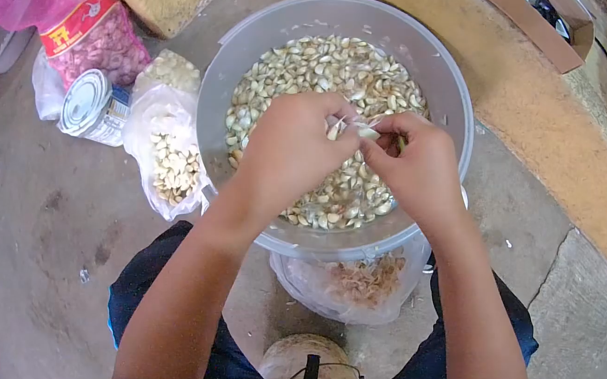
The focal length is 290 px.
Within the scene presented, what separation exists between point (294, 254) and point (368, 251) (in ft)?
0.46

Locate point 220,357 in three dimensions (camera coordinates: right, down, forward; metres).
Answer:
(-0.117, 0.214, 0.320)

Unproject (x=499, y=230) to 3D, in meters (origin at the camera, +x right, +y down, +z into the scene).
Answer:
(0.593, 0.116, 0.720)

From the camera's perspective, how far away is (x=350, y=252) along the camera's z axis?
51.7cm

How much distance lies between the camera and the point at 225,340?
32.2 centimetres

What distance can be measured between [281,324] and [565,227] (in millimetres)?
1080

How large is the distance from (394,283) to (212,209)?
1.617 feet

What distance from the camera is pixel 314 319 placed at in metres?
0.71

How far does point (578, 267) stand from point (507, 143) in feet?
2.11

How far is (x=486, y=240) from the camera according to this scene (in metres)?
0.71

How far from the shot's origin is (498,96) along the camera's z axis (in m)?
0.58

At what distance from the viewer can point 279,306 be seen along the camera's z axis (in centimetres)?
71.5

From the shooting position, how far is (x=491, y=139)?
727 millimetres

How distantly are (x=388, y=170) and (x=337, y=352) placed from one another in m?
0.57

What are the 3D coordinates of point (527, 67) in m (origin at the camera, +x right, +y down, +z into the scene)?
(0.451, -0.279, 0.425)

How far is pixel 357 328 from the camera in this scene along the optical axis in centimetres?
70.8

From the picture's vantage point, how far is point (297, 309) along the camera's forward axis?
71.6 cm

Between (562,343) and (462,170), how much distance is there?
977 millimetres
